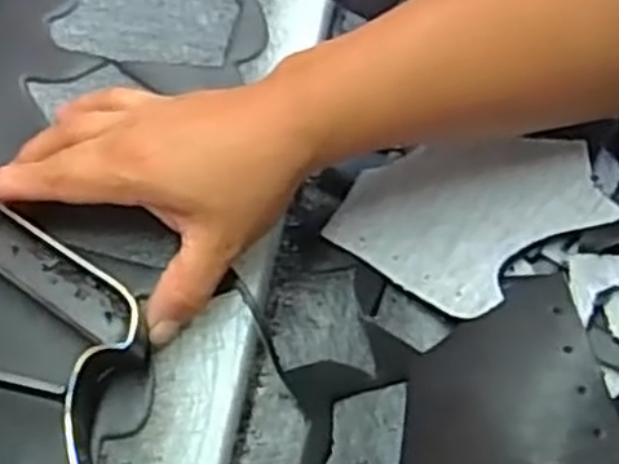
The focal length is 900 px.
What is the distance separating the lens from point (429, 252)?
466 mm

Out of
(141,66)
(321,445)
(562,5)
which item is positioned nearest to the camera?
(562,5)

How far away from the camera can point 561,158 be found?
46.1cm

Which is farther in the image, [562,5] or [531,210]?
[531,210]

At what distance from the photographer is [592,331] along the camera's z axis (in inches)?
16.86

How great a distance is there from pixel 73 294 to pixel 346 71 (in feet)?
0.54

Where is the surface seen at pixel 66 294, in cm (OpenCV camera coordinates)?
(-11.5, 2.9, 42.0)

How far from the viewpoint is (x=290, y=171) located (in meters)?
0.41

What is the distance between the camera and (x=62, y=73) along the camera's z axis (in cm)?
49.3

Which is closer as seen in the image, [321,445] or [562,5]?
[562,5]

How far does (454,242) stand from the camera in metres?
0.46

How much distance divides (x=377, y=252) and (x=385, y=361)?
0.06 meters

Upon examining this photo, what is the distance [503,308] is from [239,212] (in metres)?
0.13

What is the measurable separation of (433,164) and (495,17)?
10.1cm

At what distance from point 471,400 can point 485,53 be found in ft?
0.51

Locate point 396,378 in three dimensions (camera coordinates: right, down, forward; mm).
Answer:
(43, 73, 450)

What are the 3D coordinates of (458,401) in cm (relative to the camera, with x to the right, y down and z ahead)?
(6.9, 7.9, 41.9)

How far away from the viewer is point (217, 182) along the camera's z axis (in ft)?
1.33

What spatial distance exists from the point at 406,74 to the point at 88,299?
7.02 inches

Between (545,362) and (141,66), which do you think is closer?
(545,362)

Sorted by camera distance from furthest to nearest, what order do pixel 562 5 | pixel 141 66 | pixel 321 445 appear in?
pixel 141 66, pixel 321 445, pixel 562 5

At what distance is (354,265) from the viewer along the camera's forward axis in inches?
18.79

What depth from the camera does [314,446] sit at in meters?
0.44
